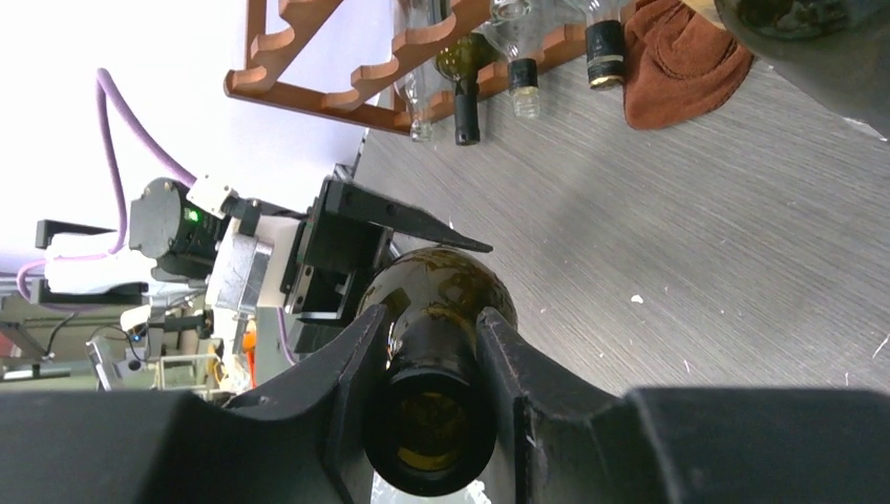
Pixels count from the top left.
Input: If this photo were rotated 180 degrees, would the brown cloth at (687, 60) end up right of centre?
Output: no
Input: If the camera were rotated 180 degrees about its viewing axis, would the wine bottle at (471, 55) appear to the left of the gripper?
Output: yes
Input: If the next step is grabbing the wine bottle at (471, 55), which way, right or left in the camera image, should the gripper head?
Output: right
